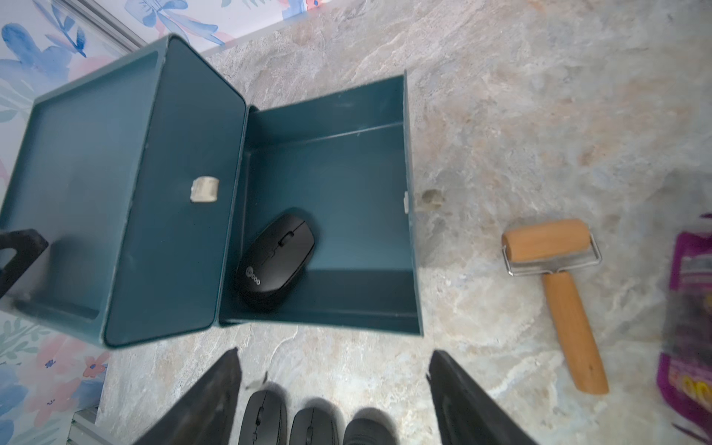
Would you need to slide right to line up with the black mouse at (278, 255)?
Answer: No
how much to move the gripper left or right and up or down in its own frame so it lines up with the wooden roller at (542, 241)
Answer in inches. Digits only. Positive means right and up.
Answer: 7.2, -1.1
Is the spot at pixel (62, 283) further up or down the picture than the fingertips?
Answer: Up
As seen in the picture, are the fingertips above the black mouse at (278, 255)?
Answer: No
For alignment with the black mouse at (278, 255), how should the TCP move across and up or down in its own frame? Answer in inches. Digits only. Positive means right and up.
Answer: -2.4, -1.8
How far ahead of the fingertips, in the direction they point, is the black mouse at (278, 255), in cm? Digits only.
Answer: 13.7
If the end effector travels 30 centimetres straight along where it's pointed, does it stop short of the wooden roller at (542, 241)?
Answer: No
